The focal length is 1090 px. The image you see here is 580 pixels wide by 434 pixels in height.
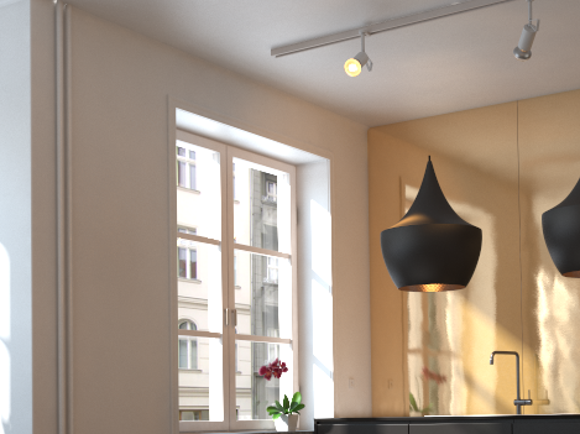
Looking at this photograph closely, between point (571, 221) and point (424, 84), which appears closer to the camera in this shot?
point (571, 221)

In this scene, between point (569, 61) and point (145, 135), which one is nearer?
point (145, 135)

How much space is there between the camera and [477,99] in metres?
6.71

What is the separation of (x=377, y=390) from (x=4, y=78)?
3166 millimetres

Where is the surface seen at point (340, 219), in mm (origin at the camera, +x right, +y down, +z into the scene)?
(320, 18, 6950)

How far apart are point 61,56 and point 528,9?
2.11 meters

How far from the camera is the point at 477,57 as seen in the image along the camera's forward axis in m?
5.95

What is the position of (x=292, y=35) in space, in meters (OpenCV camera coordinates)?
(0.01, -0.89, 5.61)

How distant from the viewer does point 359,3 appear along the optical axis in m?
5.19

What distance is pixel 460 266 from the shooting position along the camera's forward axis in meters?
4.28

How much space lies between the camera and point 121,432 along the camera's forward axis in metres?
5.14

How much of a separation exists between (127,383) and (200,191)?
1888 inches

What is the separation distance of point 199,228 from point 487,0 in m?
47.7

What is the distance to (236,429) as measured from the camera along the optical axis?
6.22 m

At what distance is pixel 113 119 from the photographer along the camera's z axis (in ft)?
17.7

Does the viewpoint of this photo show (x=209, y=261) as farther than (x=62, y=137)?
Yes

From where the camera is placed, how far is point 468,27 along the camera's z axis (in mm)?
5517

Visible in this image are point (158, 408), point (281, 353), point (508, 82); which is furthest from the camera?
point (281, 353)

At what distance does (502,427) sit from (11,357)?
101 inches

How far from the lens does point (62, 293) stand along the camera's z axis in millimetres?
4912

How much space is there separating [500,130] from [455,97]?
363mm

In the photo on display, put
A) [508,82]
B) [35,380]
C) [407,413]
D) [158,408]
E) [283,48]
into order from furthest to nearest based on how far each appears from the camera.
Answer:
[407,413] > [508,82] > [283,48] > [158,408] > [35,380]

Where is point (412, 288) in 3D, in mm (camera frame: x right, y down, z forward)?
(508, 296, 4536)
